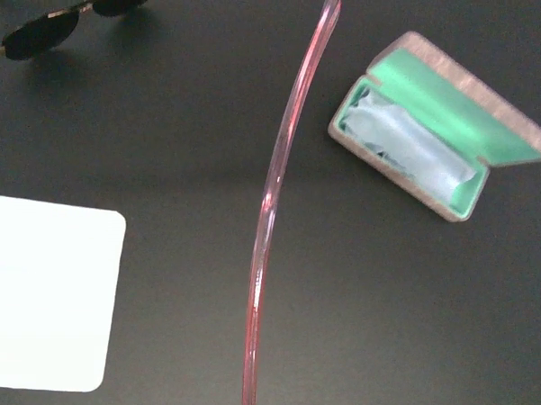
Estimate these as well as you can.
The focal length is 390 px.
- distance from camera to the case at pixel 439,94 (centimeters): 33.1
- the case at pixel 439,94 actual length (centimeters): 15.7
